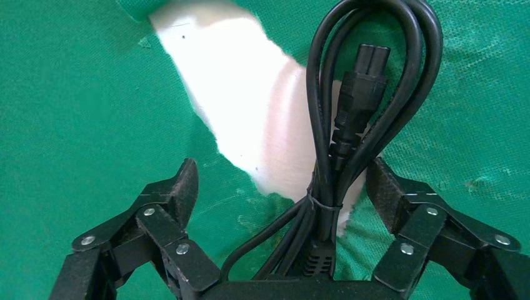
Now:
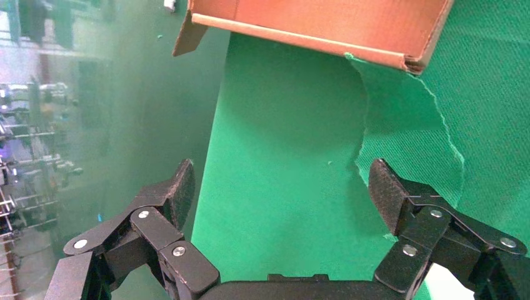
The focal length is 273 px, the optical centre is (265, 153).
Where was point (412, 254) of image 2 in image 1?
on the gripper
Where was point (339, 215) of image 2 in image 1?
[92, 41]
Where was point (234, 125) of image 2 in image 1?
out of view
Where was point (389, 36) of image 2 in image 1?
out of view
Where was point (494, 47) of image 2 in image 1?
out of view
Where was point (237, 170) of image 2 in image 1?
out of view
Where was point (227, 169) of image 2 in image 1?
out of view
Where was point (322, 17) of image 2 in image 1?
out of view
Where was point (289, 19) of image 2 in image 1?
out of view
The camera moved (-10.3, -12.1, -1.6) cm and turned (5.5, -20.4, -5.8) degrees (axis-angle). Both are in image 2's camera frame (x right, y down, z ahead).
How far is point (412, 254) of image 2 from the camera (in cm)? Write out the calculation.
In image 1: it moves with the camera, so can't triangulate
Depth ≈ 8.2 cm
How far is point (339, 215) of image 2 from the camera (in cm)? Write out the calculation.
In image 1: (92, 41)
Lens distortion: small
Corrected for the turn = (92, 41) rotated by (-5.5, 20.4, 5.8) degrees = (219, 73)
Parallax in y = 73 - 215 = -142 px
Pixels from centre = 73 - 153 = -80 px
Depth = (focal length × move down - pixels from centre × move ahead) / parallax = (273 × (-12.1) - (-80) × (-1.6)) / (-142) = (-3303.3 - 128) / (-142) = -3431.3 / (-142) = 24.2 cm
